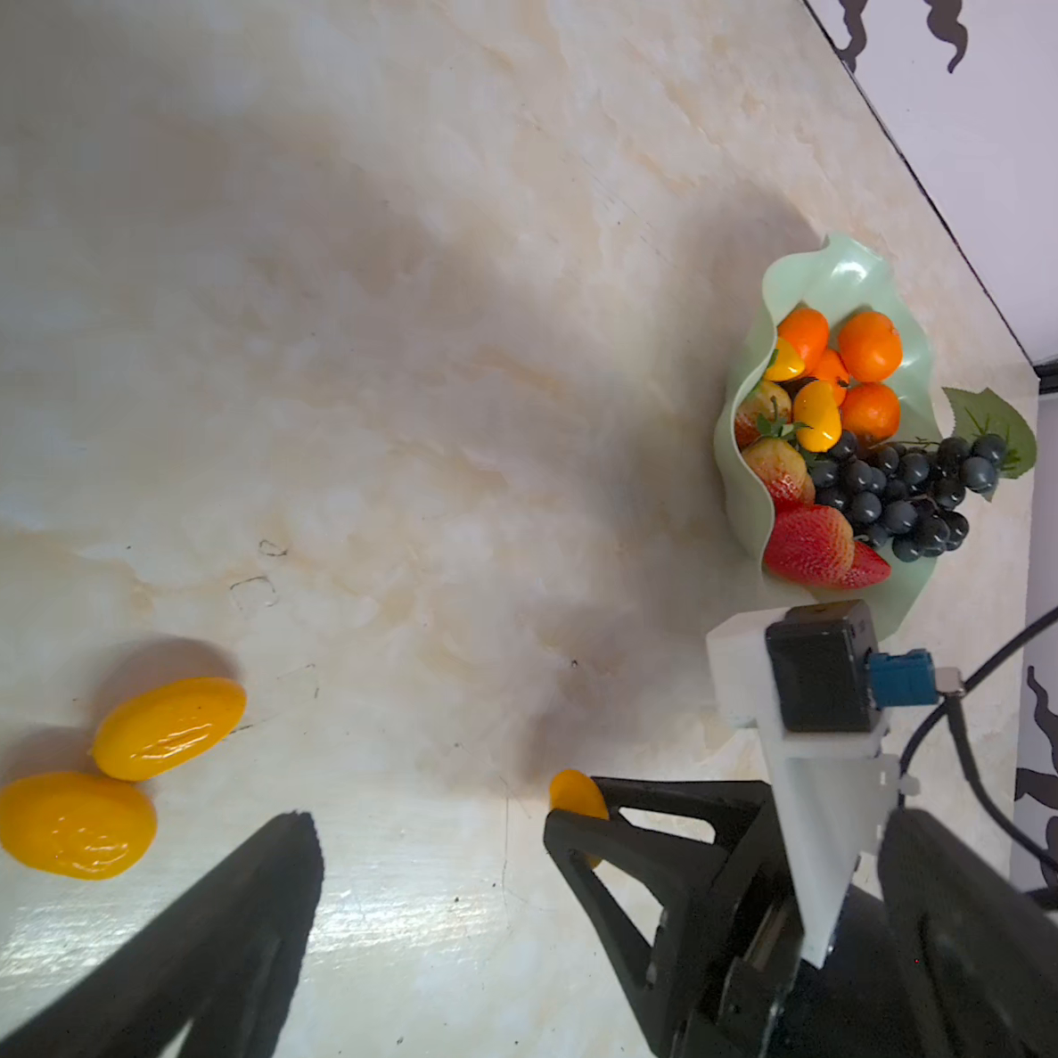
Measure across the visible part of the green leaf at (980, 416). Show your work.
Actual size ≈ 7.3 cm
Opposite edges: (949, 388), (1033, 466)
Apparent size = √((1033 − 949)² + (466 − 388)²) = 115 px
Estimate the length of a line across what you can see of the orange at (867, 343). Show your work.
Actual size ≈ 4.2 cm
Opposite edges: (851, 318), (889, 375)
Apparent size = √((889 − 851)² + (375 − 318)²) = 69 px
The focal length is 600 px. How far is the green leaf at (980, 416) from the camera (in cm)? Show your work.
Distance = focal length × actual size ÷ apparent size = 600 × 7.3 ÷ 115 = 38.1 cm
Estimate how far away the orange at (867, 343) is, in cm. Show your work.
Distance = focal length × actual size ÷ apparent size = 600 × 4.2 ÷ 69 = 36.5 cm
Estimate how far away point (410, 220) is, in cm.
24.5
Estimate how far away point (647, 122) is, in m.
0.34
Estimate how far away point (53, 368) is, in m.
0.17
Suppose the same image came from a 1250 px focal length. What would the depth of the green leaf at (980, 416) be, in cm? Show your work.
Distance = focal length × actual size ÷ apparent size = 1250 × 7.3 ÷ 115 = 79.3 cm
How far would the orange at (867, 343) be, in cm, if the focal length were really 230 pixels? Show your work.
Distance = focal length × actual size ÷ apparent size = 230 × 4.2 ÷ 69 = 14.0 cm
